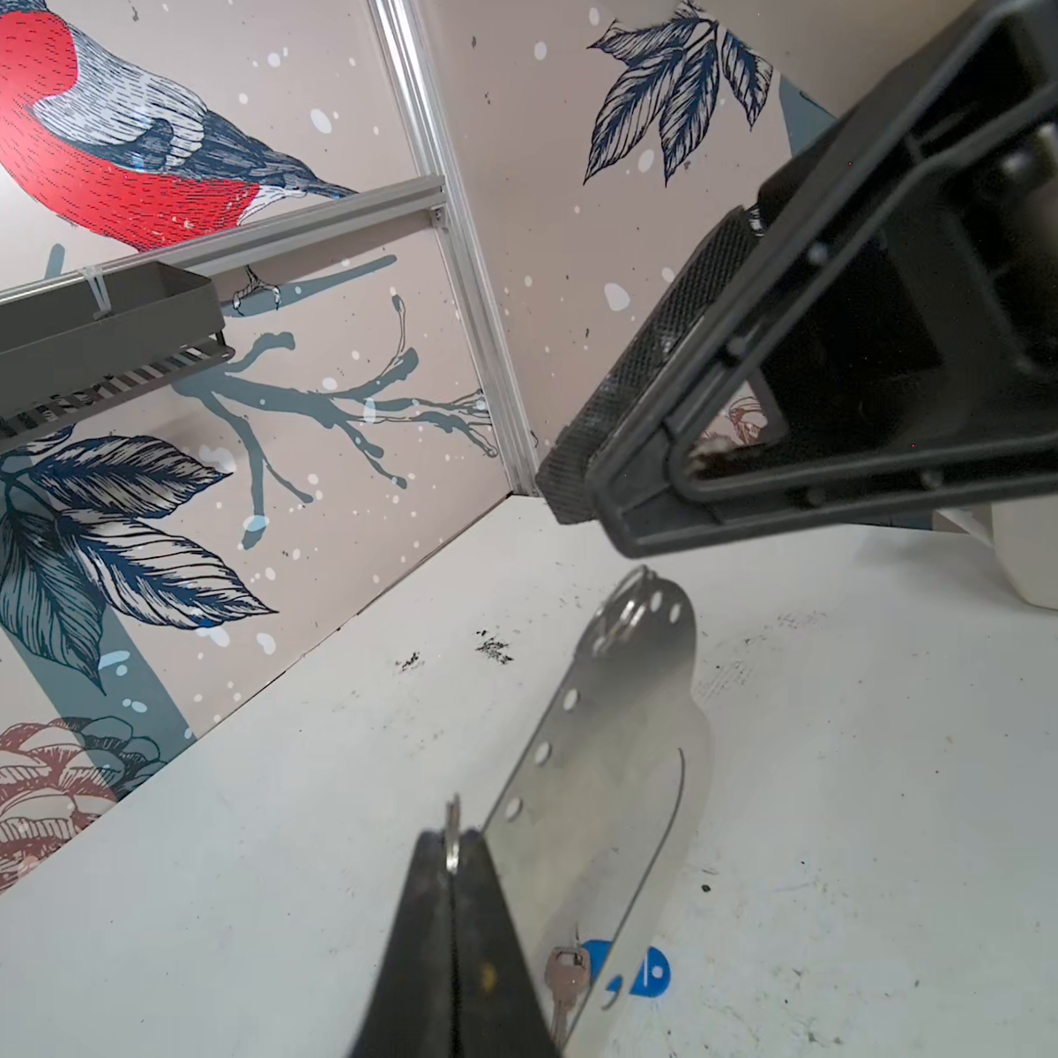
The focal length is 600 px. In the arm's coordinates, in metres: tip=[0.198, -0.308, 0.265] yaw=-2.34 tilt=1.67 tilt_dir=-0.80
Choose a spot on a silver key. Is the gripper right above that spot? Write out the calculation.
Silver key: at (569, 960)
Where the gripper would land: below the image
Gap right in the image ≈ -0.008 m
Gap up in the image ≈ 0.151 m
Image right, in the arm's axes = (cos(yaw), sin(yaw)) = (cos(-2.34), sin(-2.34)) = (-0.696, -0.718)
Image up, in the arm's axes = (-sin(yaw), cos(yaw)) = (0.718, -0.696)
Move = gap right × image right + gap up × image up = -0.008 × (-0.696, -0.718) + 0.151 × (0.718, -0.696) = (0.114, -0.099) m
Goal = tip + move = (0.198, -0.308) + (0.114, -0.099) = (0.312, -0.407) m
Distance to move = √(0.114² + (-0.099)²) = 0.151 m
Lined up (within 0.02 m)? 0.151 ≥ 0.02, so no
